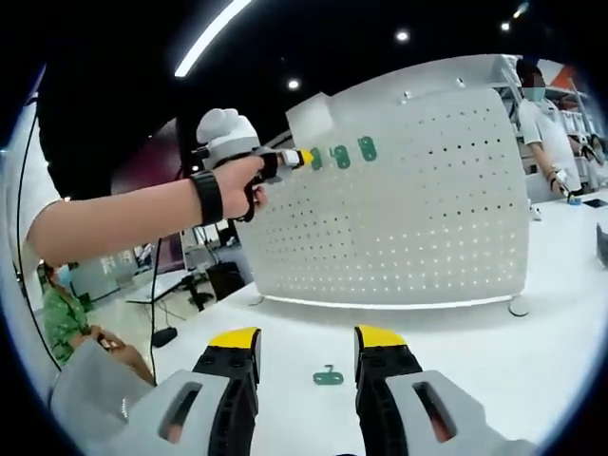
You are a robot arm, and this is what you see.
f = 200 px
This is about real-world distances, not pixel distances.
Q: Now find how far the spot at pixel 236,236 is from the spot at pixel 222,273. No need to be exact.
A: ~62cm
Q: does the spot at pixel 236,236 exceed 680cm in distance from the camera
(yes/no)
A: no
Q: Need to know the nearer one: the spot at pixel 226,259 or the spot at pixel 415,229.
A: the spot at pixel 415,229
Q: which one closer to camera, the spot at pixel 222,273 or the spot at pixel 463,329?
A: the spot at pixel 463,329
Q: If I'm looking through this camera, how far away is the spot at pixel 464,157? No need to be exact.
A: ~22cm
